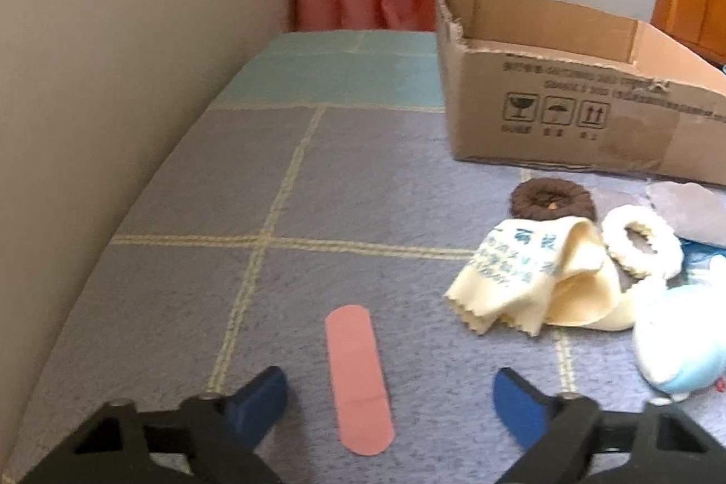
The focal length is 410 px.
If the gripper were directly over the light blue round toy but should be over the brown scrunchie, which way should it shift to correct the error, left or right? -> Left
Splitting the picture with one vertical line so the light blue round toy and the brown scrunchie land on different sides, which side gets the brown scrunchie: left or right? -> Left
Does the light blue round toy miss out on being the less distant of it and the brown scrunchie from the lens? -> No
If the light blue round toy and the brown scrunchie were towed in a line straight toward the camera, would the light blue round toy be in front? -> Yes
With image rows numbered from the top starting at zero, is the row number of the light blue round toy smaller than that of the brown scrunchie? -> No
